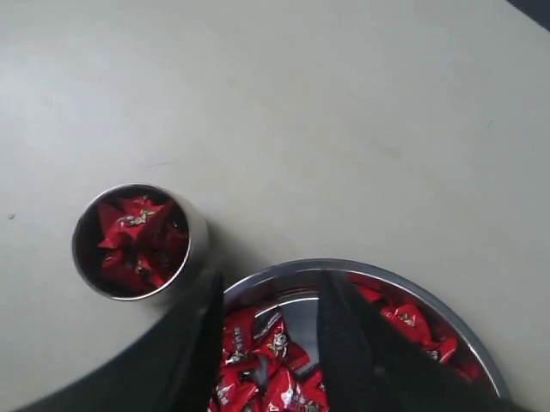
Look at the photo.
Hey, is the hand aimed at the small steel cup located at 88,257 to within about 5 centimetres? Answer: no
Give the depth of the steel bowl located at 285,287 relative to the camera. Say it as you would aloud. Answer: twenty-nine centimetres
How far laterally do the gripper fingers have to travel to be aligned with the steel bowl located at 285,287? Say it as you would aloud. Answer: right by one centimetre
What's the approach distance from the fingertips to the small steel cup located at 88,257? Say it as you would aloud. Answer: eleven centimetres
